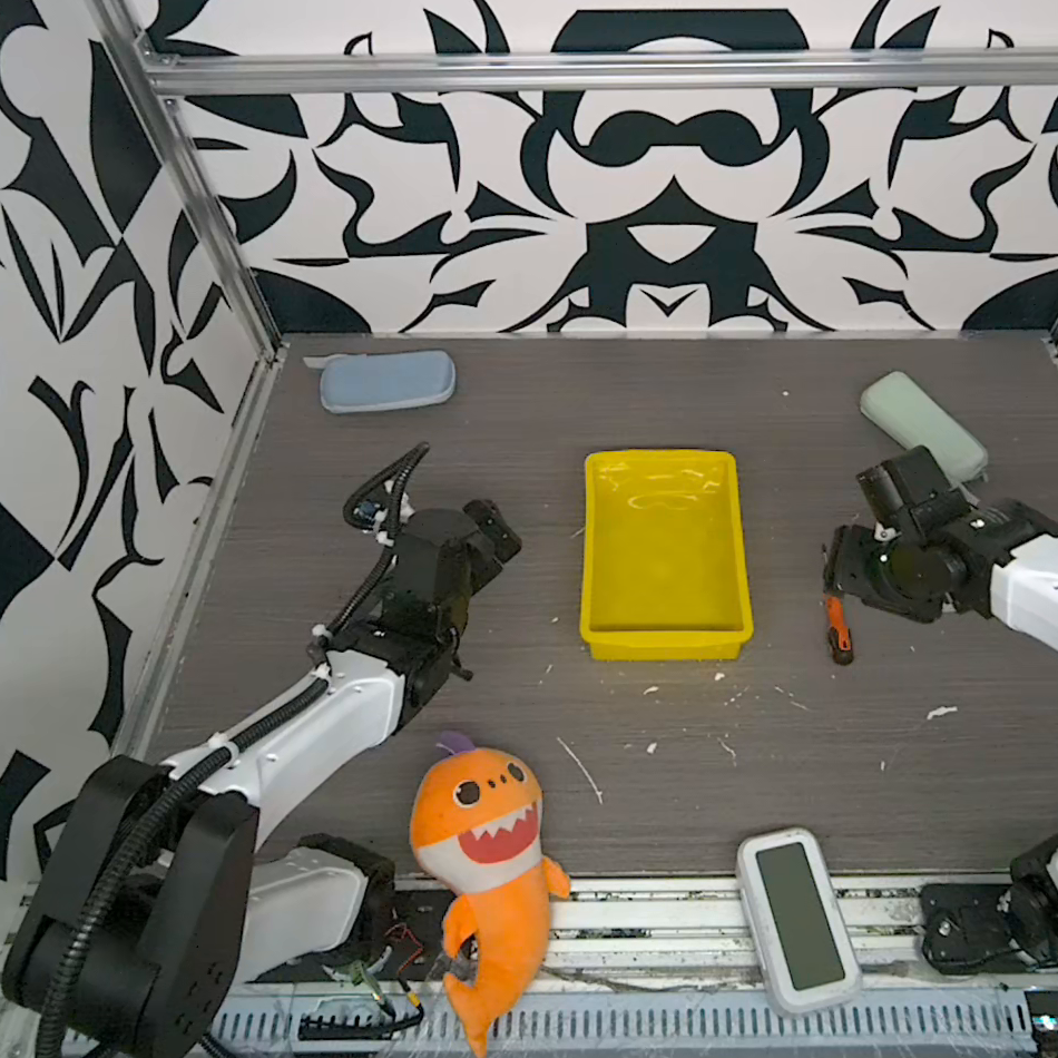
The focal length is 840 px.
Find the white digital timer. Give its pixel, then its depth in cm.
(811, 961), 70.0 cm
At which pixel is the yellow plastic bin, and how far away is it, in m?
(665, 575), 0.993 m
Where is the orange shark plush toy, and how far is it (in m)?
(477, 820), 0.738 m
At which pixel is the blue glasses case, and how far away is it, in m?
(385, 380), 1.146 m
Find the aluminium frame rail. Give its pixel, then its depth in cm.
(157, 72), 93.9 cm
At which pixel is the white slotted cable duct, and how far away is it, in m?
(434, 1026), 0.713 m
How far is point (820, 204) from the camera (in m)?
1.116
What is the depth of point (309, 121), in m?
1.025
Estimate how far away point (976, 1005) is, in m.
0.722
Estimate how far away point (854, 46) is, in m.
0.951
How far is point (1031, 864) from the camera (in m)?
0.668
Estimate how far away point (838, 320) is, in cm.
126.6
